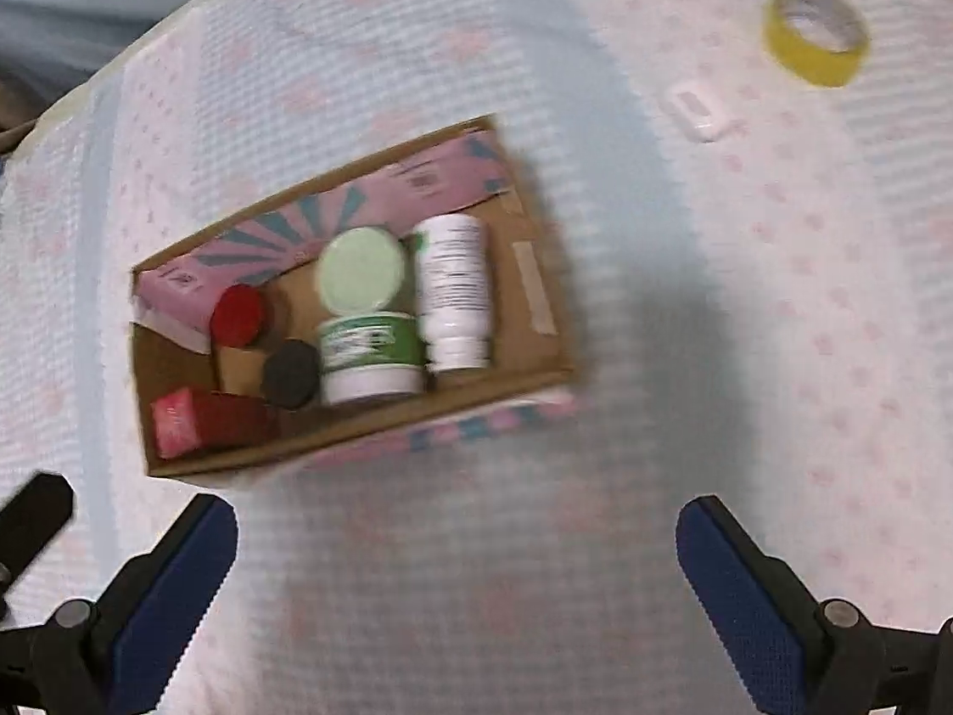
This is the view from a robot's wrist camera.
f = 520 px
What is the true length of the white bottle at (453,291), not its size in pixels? about 0.103 metres
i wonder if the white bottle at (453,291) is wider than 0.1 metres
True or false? false
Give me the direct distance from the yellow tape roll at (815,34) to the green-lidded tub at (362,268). about 0.440 metres
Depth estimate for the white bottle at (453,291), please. about 0.329 metres
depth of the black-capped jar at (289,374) about 0.359 metres
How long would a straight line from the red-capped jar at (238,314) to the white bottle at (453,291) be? about 0.178 metres
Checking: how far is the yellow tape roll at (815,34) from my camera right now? about 0.312 metres
